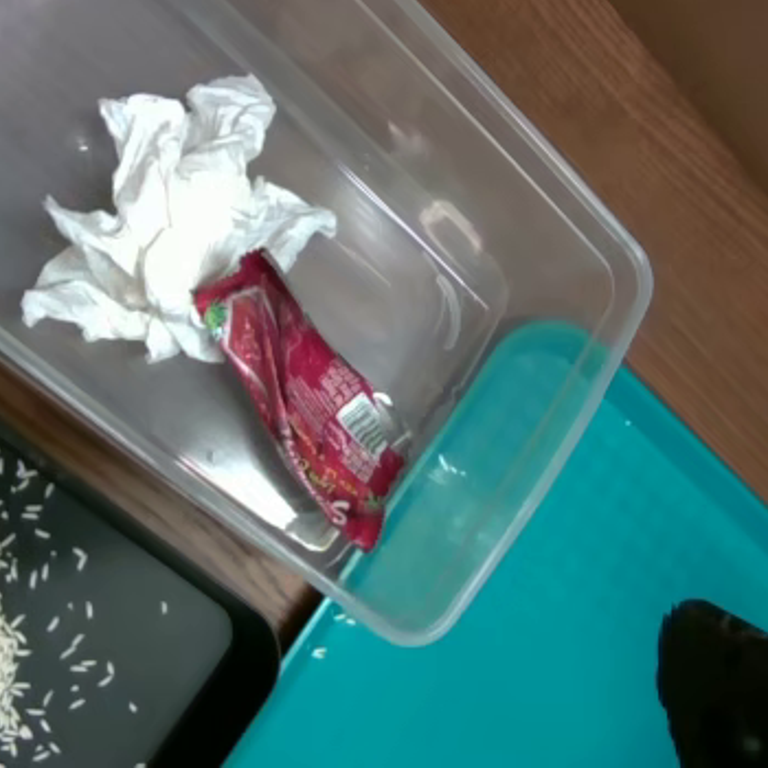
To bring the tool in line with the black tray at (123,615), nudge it left.
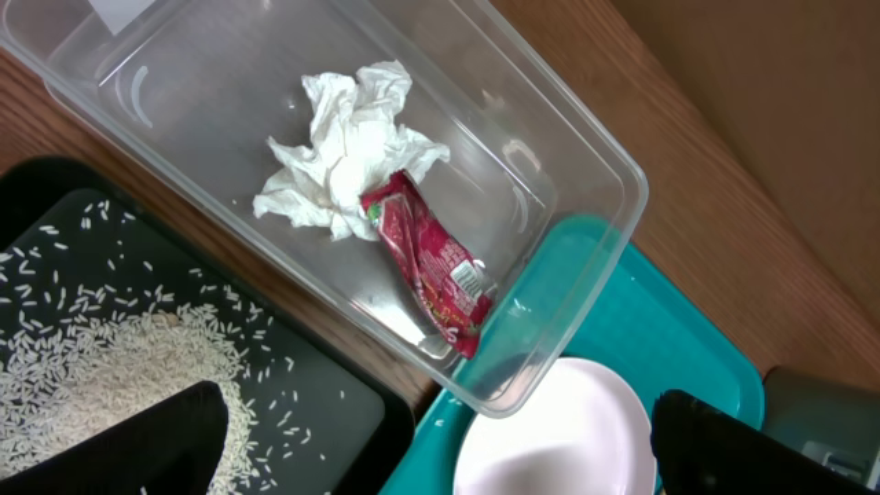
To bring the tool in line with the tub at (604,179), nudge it right.
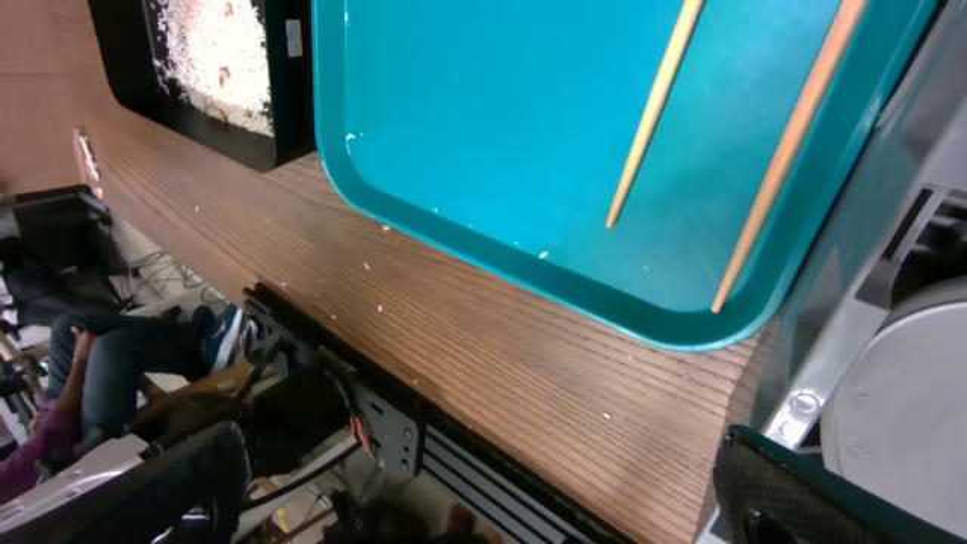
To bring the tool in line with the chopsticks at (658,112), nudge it right.
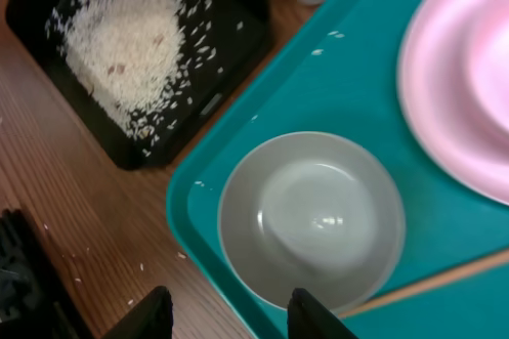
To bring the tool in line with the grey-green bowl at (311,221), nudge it right.
